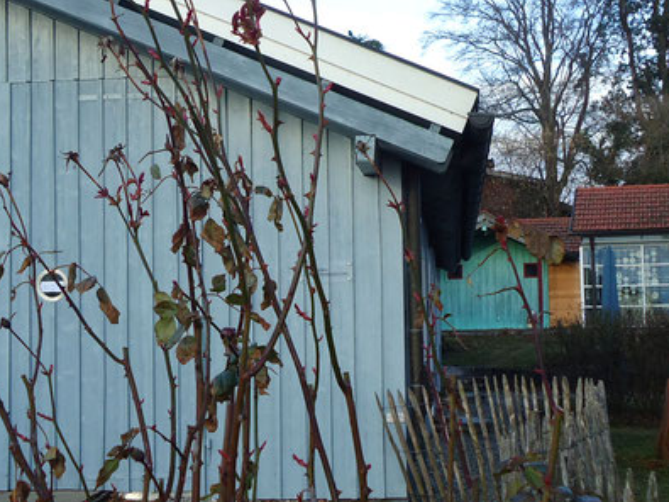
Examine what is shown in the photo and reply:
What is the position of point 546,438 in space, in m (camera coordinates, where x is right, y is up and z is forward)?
(1.06, -0.93, 4.83)

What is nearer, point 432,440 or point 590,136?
point 432,440

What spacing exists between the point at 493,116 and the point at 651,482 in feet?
12.0

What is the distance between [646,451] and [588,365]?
96.4 inches

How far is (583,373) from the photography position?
1252 centimetres

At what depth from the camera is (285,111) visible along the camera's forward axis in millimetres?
7256

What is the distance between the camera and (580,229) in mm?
25652

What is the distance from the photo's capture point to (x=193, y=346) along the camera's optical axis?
168cm

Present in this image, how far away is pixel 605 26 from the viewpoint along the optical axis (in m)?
36.8

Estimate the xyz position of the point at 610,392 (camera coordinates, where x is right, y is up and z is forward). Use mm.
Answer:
(3587, -1839, 12503)

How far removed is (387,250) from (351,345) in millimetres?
745

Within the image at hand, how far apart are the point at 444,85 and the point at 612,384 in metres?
7.11

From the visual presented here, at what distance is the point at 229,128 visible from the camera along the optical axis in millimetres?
7403

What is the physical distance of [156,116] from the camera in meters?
7.54

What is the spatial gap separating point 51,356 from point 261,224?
1949 millimetres

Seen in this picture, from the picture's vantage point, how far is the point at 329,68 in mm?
6886

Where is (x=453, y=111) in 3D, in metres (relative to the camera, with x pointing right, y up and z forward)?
(0.82, 0.97, 6.64)

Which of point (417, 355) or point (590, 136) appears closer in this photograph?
point (417, 355)

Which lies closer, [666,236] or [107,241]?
[107,241]

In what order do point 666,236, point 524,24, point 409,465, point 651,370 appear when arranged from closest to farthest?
point 409,465 → point 651,370 → point 666,236 → point 524,24

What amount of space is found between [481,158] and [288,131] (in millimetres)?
1953

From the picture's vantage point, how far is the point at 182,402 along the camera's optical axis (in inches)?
293

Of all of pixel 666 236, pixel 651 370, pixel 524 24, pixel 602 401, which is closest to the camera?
pixel 602 401
